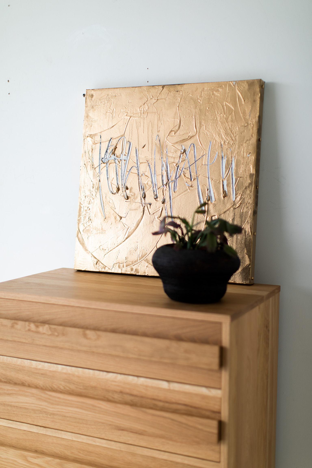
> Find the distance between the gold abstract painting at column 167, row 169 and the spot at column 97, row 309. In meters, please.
Approx. 0.45m
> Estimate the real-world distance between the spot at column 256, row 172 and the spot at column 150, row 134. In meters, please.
Approx. 0.30m
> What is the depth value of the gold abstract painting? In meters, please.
Approx. 1.60m
